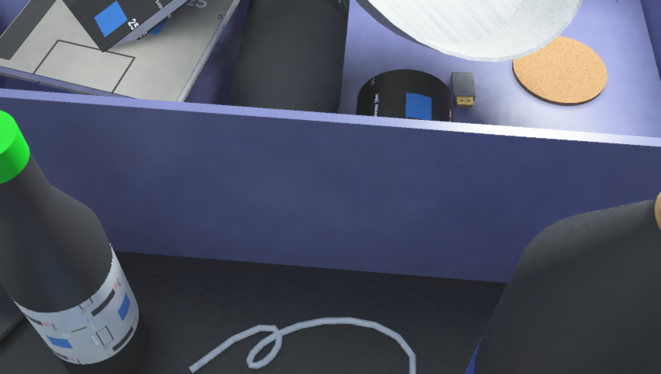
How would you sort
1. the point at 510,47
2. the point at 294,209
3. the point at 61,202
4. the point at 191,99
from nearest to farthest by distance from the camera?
the point at 61,202
the point at 294,209
the point at 510,47
the point at 191,99

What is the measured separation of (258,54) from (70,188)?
6.71 inches

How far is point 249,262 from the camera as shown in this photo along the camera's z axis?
54.0cm

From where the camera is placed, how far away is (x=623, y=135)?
398mm

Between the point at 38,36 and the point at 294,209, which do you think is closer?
the point at 294,209

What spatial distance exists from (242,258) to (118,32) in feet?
0.617

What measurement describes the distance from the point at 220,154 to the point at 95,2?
0.192 meters

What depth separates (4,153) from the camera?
1.008 feet

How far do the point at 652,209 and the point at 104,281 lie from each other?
0.292m

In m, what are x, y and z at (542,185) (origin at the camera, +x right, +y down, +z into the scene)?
(0.128, -0.001, 0.431)

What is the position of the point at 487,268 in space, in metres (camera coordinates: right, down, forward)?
(0.114, 0.059, 0.519)

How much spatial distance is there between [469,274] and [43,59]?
34.6 cm

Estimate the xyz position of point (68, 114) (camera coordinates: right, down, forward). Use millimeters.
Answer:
(-151, -42, 413)

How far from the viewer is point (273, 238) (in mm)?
509

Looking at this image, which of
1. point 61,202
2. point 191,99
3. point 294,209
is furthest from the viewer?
point 191,99

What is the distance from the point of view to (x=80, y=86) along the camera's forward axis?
19.82 inches

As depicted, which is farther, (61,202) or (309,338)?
(309,338)

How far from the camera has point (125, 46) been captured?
521 millimetres

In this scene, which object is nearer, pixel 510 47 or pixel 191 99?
pixel 510 47

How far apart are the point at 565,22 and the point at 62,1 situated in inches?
15.02

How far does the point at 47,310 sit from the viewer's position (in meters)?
0.387

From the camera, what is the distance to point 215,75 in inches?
25.40

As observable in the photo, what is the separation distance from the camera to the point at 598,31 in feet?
2.260
